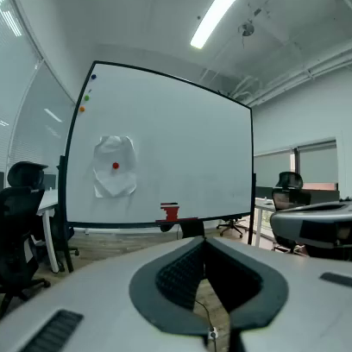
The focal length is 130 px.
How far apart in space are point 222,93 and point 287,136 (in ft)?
6.336

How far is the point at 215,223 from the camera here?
2.982m

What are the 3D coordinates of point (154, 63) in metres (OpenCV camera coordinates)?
(-0.567, -2.433, 2.350)

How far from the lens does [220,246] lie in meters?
0.083

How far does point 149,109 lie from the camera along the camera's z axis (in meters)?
0.689

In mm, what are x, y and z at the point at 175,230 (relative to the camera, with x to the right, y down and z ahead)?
(-33, 1131, 2651)

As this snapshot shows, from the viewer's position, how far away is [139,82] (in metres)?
0.670

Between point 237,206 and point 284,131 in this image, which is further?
point 284,131

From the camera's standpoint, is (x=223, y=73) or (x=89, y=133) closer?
(x=89, y=133)

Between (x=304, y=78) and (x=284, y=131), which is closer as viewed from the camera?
(x=304, y=78)

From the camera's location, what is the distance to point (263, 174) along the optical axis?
2.535m

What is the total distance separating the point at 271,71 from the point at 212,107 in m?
2.591

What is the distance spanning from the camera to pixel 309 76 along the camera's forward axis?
3.497 ft

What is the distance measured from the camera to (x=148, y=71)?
684 millimetres

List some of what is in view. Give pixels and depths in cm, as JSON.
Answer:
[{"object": "paper", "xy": [121, 181], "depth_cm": 64.3}]

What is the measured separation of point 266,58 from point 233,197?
9.737 feet

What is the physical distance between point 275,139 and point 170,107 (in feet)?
8.451

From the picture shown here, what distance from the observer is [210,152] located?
0.793 meters
